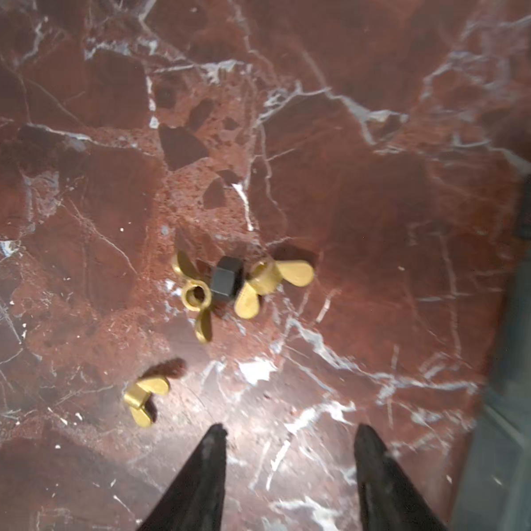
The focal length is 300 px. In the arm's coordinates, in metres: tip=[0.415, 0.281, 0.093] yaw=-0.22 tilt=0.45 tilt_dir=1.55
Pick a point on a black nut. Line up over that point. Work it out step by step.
Black nut: at (225, 282)
Going straight down, the gripper lands at: (304, 355)
Offset right in the image ≈ -0.041 m
Offset up in the image ≈ 0.041 m
Image right, in the arm's axes = (cos(yaw), sin(yaw)) = (cos(-0.22), sin(-0.22)) = (0.976, -0.218)
Image up, in the arm's axes = (-sin(yaw), cos(yaw)) = (0.218, 0.976)
Move = offset right × image right + offset up × image up = -0.041 × (0.976, -0.218) + 0.041 × (0.218, 0.976) = (-0.031, 0.049) m
New position = tip + move = (0.415, 0.281) + (-0.031, 0.049) = (0.384, 0.330) m
Length of the move = √((-0.031)² + 0.049²) = 0.058 m
Lined up before the move (within 0.02 m)? 0.058 ≥ 0.02, so no
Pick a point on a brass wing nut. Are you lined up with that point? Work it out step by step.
Brass wing nut: at (145, 388)
Going straight down, the gripper lands at: (304, 355)
Offset right in the image ≈ -0.092 m
Offset up in the image ≈ -0.018 m
Image right, in the arm's axes = (cos(yaw), sin(yaw)) = (cos(-0.22), sin(-0.22)) = (0.976, -0.218)
Image up, in the arm's axes = (-sin(yaw), cos(yaw)) = (0.218, 0.976)
Move = offset right × image right + offset up × image up = -0.092 × (0.976, -0.218) + (-0.018) × (0.218, 0.976) = (-0.094, 0.002) m
New position = tip + move = (0.415, 0.281) + (-0.094, 0.002) = (0.321, 0.283) m
Length of the move = √((-0.094)² + 0.002²) = 0.094 m
Lined up (within 0.02 m)? 0.094 ≥ 0.02, so no
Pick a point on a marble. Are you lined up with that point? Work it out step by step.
Marble: at (92, 135)
Going straight down, the gripper lands at: (304, 355)
Offset right in the image ≈ -0.127 m
Offset up in the image ≈ 0.121 m
Image right, in the arm's axes = (cos(yaw), sin(yaw)) = (cos(-0.22), sin(-0.22)) = (0.976, -0.218)
Image up, in the arm's axes = (-sin(yaw), cos(yaw)) = (0.218, 0.976)
Move = offset right × image right + offset up × image up = -0.127 × (0.976, -0.218) + 0.121 × (0.218, 0.976) = (-0.098, 0.146) m
New position = tip + move = (0.415, 0.281) + (-0.098, 0.146) = (0.317, 0.427) m
Length of the move = √((-0.098)² + 0.146²) = 0.176 m
Lined up (within 0.02 m)? 0.176 ≥ 0.02, so no
